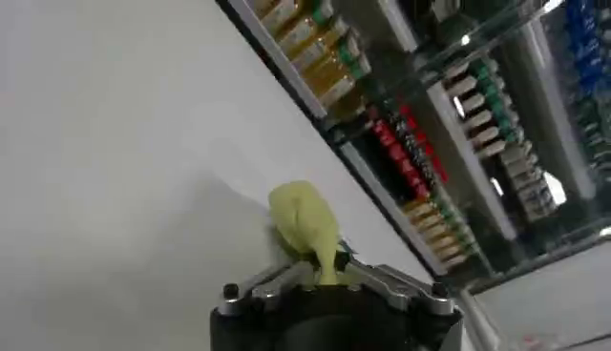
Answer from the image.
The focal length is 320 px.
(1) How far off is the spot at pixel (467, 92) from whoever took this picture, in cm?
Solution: 111 cm
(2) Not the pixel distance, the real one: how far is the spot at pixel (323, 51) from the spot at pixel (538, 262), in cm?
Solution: 244 cm
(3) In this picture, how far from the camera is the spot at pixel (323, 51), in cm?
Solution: 100 cm
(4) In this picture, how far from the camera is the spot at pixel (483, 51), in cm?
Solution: 91 cm
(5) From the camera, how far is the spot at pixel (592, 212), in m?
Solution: 1.33 m
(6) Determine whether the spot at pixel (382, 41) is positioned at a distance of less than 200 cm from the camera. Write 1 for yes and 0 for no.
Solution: 1
